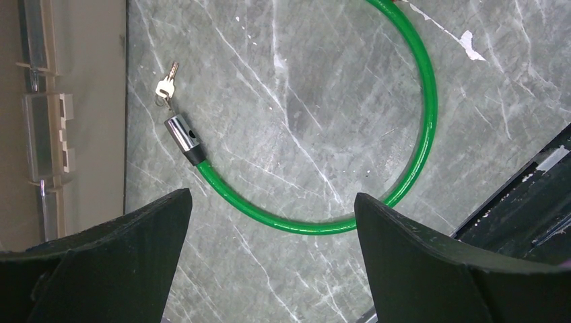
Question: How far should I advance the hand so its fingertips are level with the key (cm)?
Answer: 18.9cm

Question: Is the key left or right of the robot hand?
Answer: left

